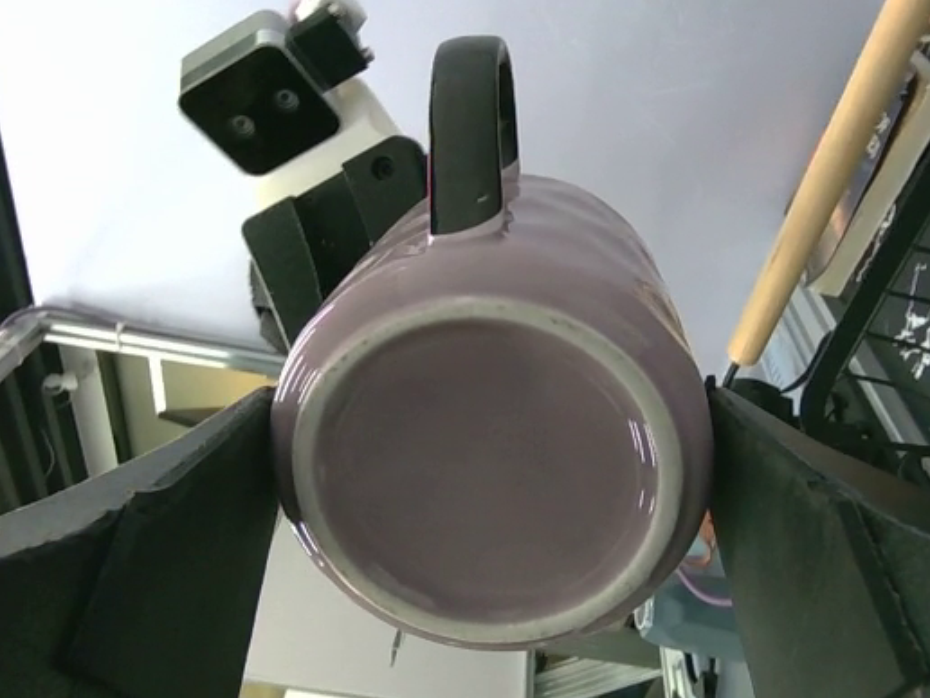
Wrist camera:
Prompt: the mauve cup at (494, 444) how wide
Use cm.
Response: 7.2

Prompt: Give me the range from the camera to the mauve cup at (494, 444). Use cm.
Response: 12.5

